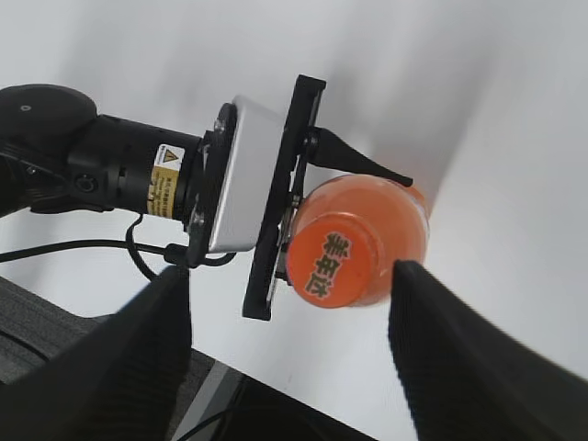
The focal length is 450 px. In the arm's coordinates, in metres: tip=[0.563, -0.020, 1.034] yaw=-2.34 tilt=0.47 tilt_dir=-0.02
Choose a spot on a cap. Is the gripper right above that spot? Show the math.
Cap: pixel (333, 260)
Spot straight below the gripper: (316, 275)
Error right in the image ≈ 0.005 m
Error up in the image ≈ 0.006 m
Image right, in the arm's axes = (cos(yaw), sin(yaw)) = (cos(-2.34), sin(-2.34)) = (-0.696, -0.718)
Image up, in the arm's axes = (-sin(yaw), cos(yaw)) = (0.718, -0.696)
Move = error right × image right + error up × image up = 0.005 × (-0.696, -0.718) + 0.006 × (0.718, -0.696) = (0.001, -0.008) m
New position = tip + move = (0.563, -0.020) + (0.001, -0.008) = (0.564, -0.028) m
Length of the move = √(0.001² + (-0.008)²) = 0.008 m
Lined up (within 0.02 m)? 0.008 < 0.02, so yes
